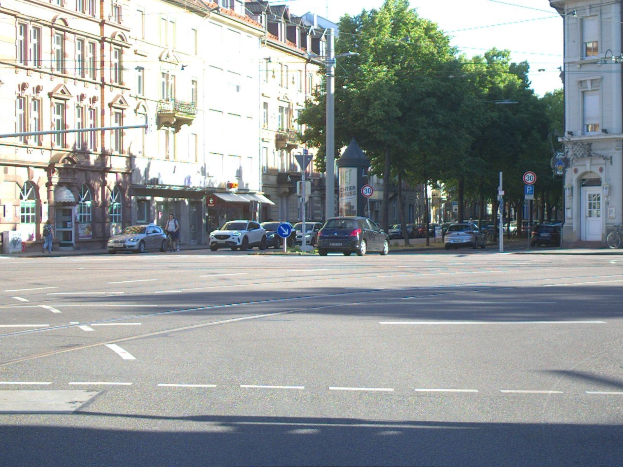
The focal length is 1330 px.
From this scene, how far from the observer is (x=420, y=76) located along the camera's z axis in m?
69.4

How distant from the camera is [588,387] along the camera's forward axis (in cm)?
1138

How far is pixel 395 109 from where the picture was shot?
216ft

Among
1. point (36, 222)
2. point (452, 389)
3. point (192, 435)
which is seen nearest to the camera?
point (192, 435)

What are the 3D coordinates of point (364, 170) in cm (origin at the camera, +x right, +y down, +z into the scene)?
(258, -304, 6498)

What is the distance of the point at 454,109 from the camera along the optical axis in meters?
68.7

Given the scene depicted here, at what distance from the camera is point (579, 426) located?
30.5 feet

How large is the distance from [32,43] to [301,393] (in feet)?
189

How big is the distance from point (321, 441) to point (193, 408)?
5.05ft

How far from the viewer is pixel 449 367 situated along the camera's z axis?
12467 millimetres

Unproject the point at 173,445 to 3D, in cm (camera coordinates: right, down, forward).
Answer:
(-87, 132, 843)

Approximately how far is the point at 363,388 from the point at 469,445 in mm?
2506

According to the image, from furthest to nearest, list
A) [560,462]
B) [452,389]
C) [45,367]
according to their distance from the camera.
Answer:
[45,367], [452,389], [560,462]

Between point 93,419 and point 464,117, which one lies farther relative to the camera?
point 464,117

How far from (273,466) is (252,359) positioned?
519 cm

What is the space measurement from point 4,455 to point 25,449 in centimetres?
19

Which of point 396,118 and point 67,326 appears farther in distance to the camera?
point 396,118

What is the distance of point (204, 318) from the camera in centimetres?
1752

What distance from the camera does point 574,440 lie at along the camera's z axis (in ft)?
28.6

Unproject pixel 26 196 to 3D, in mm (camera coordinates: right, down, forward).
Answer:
(-13701, -1777, 64306)

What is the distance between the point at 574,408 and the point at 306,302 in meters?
10.4

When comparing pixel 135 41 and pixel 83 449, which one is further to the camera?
pixel 135 41

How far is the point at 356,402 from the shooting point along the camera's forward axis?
10272mm
